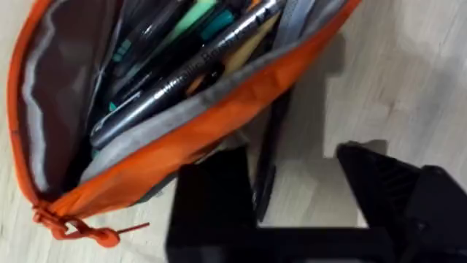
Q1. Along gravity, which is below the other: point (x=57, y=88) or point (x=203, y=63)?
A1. point (x=203, y=63)

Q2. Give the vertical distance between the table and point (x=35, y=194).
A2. around 0.09 metres

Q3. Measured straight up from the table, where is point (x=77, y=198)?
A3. around 0.09 metres

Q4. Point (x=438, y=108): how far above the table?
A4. around 0.00 metres

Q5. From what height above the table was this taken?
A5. around 0.20 metres

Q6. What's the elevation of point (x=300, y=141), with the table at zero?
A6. around 0.00 metres

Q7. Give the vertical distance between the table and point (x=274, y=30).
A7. around 0.03 metres

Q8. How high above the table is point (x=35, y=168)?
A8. around 0.10 metres

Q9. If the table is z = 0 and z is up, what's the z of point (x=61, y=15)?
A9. around 0.10 metres

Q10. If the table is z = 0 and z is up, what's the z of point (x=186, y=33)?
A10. around 0.03 metres

